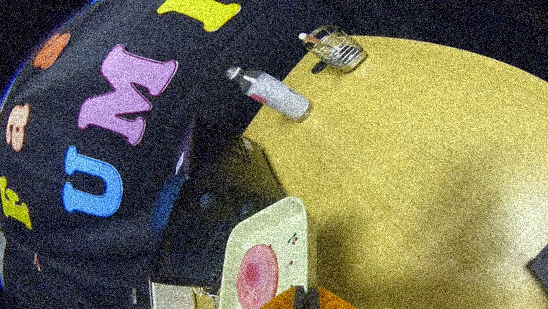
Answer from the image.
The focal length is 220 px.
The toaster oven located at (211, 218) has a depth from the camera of 13 inches.
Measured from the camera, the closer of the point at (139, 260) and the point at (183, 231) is the point at (183, 231).
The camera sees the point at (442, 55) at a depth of 10 inches.
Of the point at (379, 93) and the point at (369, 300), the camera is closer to the point at (369, 300).
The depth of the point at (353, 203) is 11 inches.
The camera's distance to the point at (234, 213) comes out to 13 inches.
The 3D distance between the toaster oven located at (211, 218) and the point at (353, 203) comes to 8 inches.
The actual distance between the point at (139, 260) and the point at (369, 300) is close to 45 inches.
